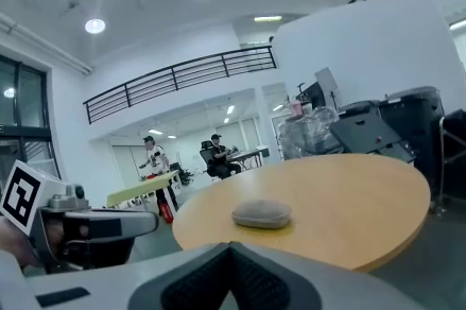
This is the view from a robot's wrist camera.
Question: longest dimension the case
(Unit: centimetres) No need to be exact. Number only.
Answer: 16

Question: Depth estimate for the case, please. (Unit: centimetres) No need to be exact. Number only.
Answer: 39

